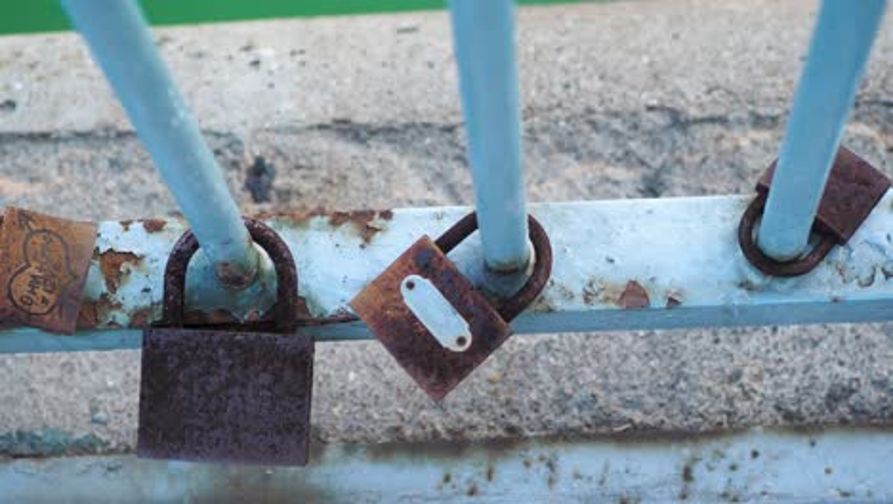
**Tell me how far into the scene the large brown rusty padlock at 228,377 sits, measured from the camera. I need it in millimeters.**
568

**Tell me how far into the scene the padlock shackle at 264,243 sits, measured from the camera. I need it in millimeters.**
574

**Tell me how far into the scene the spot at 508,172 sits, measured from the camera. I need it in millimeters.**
512

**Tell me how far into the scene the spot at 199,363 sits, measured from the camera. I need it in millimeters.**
566

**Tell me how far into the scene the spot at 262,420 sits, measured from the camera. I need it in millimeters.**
574

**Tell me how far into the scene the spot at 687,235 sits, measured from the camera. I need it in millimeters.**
571

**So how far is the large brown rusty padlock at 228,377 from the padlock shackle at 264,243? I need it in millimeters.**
47

